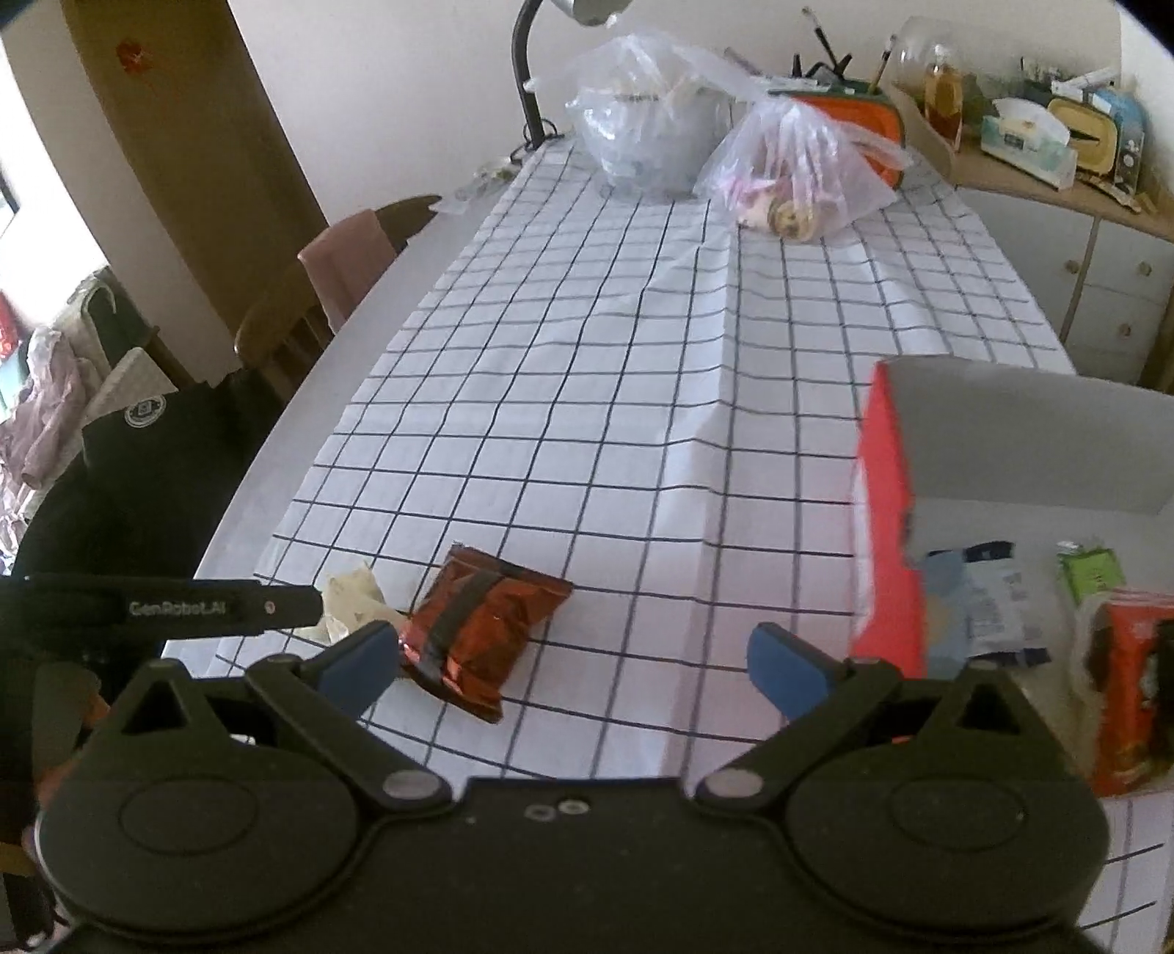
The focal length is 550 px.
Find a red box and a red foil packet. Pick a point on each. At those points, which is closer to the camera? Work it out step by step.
Red box: at (892, 536), depth ≈ 20.3 cm
Red foil packet: at (480, 630), depth ≈ 27.5 cm
Compare the depths: 20.3 < 27.5
Closer to the camera: red box
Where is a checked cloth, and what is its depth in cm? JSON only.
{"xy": [660, 353], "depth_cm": 43.9}
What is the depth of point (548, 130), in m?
0.817
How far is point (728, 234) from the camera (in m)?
0.523
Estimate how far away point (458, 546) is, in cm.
33.5
